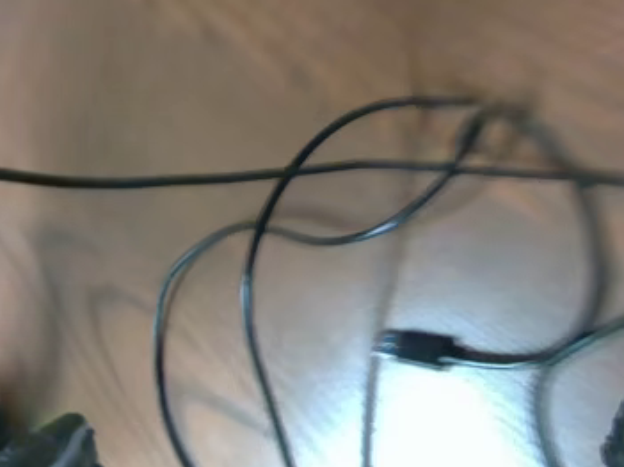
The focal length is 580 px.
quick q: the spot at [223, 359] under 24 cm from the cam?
No
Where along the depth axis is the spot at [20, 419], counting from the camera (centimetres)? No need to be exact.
50 cm
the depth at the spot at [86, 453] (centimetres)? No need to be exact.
9 cm
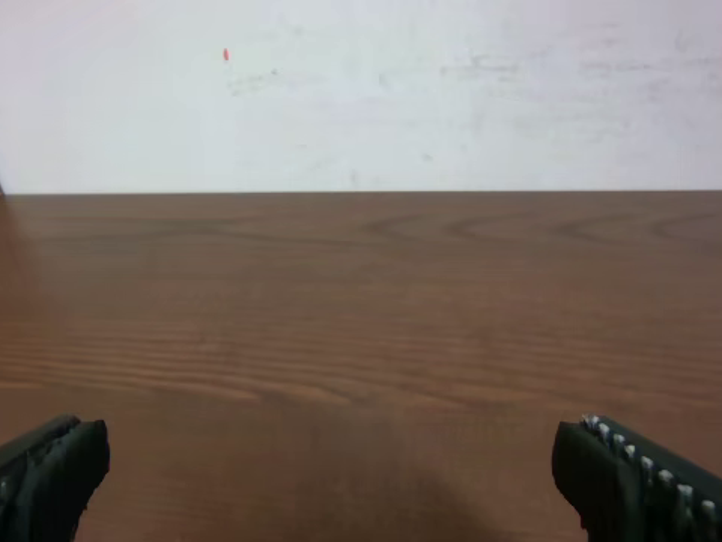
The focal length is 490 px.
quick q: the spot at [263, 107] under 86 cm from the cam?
Yes
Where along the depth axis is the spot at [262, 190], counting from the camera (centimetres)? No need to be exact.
63 cm
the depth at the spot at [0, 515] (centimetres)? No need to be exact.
7 cm
